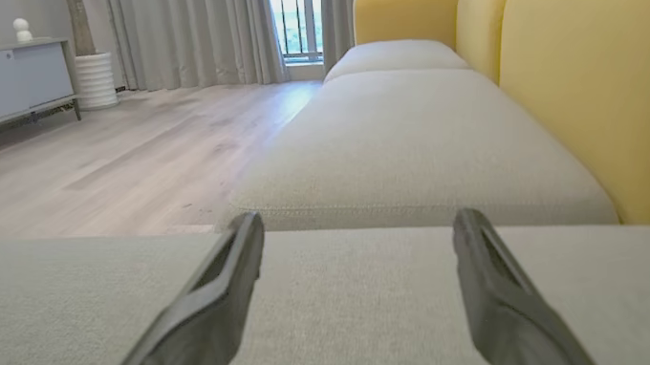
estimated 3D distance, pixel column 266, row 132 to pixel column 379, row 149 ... 1.647 meters
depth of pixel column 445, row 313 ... 0.318 meters
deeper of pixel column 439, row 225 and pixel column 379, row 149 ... pixel column 379, row 149
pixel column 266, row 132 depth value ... 2.332 meters
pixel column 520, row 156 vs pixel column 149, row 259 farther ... pixel column 520, row 156
